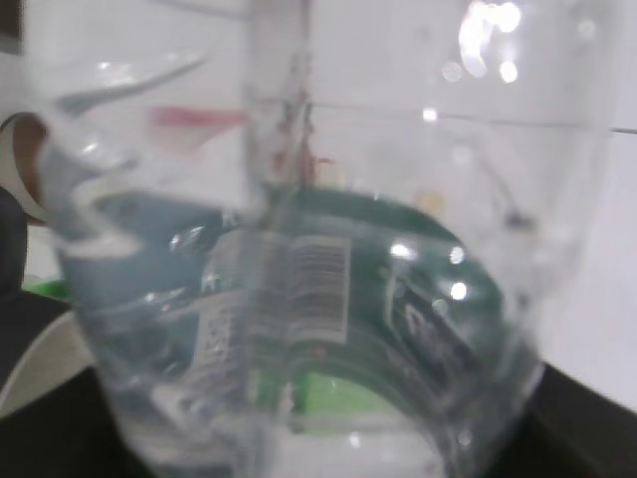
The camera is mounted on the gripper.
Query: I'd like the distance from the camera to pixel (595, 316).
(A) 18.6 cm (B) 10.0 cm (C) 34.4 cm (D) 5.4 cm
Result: (C)
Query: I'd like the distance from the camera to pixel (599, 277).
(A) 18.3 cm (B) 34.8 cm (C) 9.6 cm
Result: (B)
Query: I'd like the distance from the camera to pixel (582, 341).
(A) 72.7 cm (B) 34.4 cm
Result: (B)
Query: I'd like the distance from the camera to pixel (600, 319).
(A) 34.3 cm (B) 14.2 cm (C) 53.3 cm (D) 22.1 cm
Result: (A)
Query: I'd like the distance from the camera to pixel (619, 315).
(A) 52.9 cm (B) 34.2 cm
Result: (B)
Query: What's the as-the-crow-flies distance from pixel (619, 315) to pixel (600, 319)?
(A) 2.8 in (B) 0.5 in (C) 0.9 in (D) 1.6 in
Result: (B)
